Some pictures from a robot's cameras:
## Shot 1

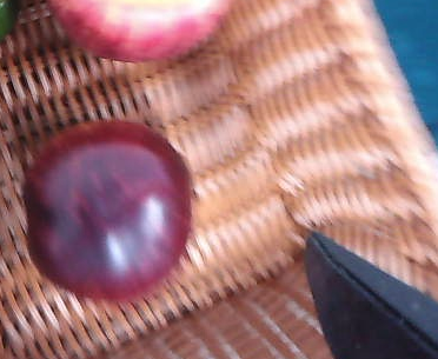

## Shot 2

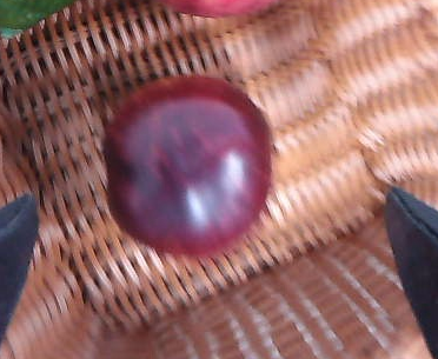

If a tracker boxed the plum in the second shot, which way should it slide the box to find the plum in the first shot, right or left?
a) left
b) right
a)
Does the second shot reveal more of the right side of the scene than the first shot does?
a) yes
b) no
b)
